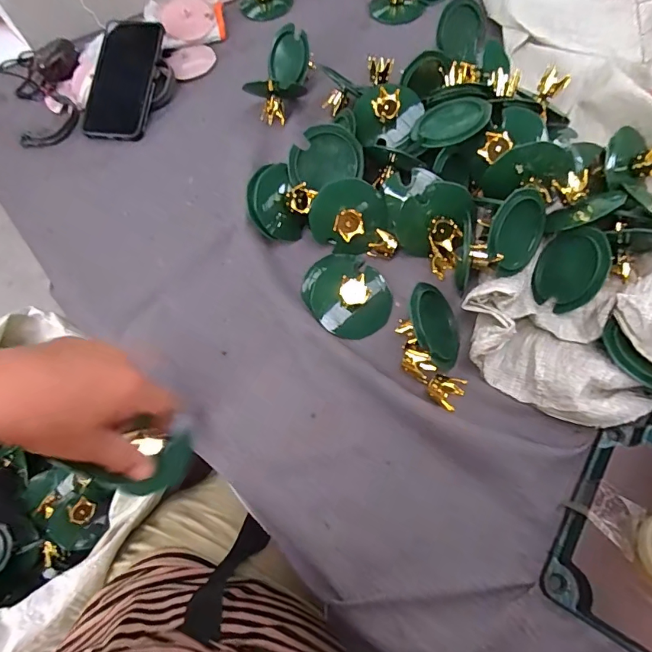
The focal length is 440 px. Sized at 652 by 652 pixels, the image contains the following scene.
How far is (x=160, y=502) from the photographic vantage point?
0.516 m

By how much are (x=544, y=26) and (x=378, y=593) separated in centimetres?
61.6

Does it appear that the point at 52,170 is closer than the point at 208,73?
Yes

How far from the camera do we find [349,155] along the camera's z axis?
0.443m

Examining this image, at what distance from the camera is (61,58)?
0.583 meters

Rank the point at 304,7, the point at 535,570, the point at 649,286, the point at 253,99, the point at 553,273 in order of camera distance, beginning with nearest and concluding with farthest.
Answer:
the point at 535,570
the point at 649,286
the point at 553,273
the point at 253,99
the point at 304,7

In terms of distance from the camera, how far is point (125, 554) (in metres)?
0.476

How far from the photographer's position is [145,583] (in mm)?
403

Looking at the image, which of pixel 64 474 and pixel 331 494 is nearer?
pixel 331 494

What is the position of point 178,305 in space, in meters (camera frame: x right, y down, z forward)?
(-0.146, -0.020, 0.438)

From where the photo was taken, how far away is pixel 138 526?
0.496 metres

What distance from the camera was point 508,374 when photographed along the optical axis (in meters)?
0.383

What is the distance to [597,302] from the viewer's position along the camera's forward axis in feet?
1.311

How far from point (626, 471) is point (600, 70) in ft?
1.349

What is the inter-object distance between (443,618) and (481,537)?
2.42 inches

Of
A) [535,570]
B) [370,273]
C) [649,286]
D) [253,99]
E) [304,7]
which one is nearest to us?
[535,570]

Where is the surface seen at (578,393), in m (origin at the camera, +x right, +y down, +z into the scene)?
(0.196, 0.052, 0.343)

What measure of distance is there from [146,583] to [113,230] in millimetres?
349

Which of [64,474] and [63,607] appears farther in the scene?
[64,474]

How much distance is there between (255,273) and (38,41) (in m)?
0.462

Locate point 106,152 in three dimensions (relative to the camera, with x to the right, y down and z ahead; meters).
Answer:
(-0.259, -0.205, 0.523)

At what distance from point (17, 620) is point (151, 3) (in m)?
0.775

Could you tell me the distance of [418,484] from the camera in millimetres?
353
